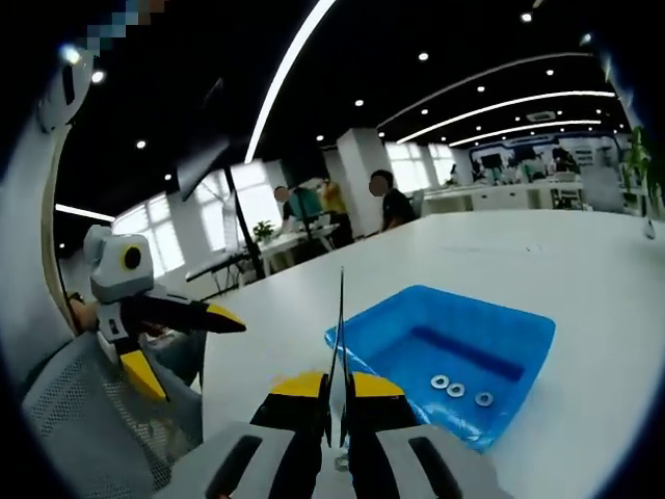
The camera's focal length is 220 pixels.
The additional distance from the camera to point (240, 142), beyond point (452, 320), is 2.97 m.
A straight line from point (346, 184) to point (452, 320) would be 4.75 m long.
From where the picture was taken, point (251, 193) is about 3.88 m away.
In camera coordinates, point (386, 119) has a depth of 3.53 m.
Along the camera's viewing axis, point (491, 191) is 1.93 m out.
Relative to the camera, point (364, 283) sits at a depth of 0.45 m.
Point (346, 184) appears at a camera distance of 4.57 m.
